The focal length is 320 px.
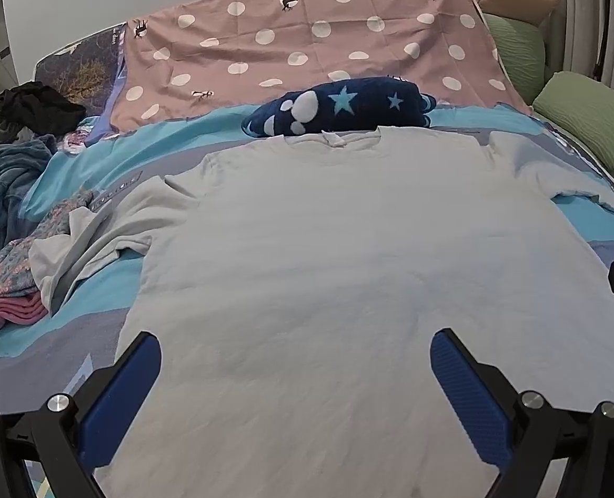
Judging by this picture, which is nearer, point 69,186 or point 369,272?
point 369,272

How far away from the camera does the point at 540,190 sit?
0.328 m

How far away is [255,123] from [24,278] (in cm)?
51.7

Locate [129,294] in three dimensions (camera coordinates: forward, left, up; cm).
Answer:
(26.0, 16.0, -4.2)

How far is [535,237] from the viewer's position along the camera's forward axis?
26.6 cm

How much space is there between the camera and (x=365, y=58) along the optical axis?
912 mm

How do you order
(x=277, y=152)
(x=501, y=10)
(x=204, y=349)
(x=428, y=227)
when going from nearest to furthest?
1. (x=204, y=349)
2. (x=428, y=227)
3. (x=277, y=152)
4. (x=501, y=10)

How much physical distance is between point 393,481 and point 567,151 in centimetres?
76.5

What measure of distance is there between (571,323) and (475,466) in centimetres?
14.5

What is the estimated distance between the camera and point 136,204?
386 millimetres

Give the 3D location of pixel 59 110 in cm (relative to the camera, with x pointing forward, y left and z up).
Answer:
(82.7, 88.1, 49.1)

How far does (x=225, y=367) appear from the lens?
19.6 centimetres

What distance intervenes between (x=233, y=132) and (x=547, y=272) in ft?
2.074

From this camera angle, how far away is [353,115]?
1.709 ft

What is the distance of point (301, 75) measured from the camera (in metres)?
0.858

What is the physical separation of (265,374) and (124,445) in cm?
10.7

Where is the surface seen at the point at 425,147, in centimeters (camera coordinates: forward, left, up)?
(42.2, -16.8, 14.2)

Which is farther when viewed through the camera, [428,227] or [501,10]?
[501,10]

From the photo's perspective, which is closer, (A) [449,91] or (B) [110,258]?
(B) [110,258]

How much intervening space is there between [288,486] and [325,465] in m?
0.023

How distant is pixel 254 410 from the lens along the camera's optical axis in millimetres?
173

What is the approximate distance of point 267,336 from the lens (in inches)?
8.39

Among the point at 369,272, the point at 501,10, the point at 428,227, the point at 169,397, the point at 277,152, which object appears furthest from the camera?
the point at 501,10
